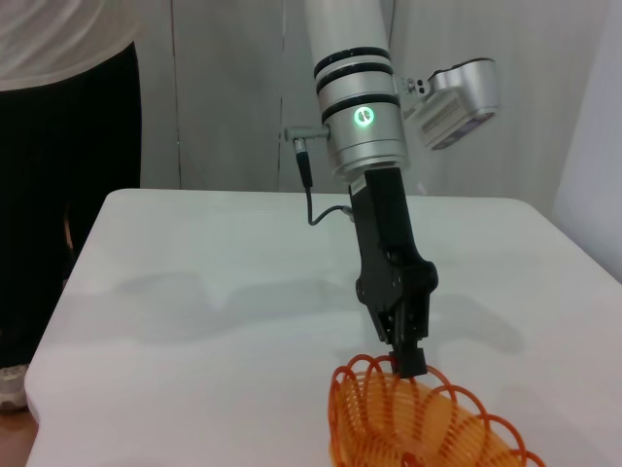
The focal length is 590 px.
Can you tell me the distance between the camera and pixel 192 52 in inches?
79.46

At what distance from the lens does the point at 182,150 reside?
84.85 inches

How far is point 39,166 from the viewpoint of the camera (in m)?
1.093

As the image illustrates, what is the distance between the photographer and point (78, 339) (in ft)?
1.702

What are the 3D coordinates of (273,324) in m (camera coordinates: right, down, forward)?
(-0.042, 0.086, 0.567)

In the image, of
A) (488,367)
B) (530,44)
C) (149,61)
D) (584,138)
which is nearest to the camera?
(488,367)

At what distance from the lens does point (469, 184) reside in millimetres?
1352

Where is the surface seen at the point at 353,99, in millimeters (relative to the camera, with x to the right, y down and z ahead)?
(24, -91, 397)

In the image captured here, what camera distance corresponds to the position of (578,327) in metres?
0.620

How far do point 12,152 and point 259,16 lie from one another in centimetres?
118.0

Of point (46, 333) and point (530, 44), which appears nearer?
point (46, 333)

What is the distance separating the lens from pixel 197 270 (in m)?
0.639

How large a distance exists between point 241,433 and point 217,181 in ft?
6.094

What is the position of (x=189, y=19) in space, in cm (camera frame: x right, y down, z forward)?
(-42.8, -71.7, 197.8)

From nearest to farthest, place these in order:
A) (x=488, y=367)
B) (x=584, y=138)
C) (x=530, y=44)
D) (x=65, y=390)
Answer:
(x=65, y=390), (x=488, y=367), (x=584, y=138), (x=530, y=44)

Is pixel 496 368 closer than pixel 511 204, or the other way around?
pixel 496 368

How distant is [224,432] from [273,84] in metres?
1.803

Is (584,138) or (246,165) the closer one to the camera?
(584,138)

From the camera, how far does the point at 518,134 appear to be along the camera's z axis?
1.123 m

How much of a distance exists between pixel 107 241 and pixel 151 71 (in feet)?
4.906

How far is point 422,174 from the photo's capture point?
1.713 metres

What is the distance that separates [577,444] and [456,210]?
0.438 metres

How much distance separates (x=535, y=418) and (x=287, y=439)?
0.209m
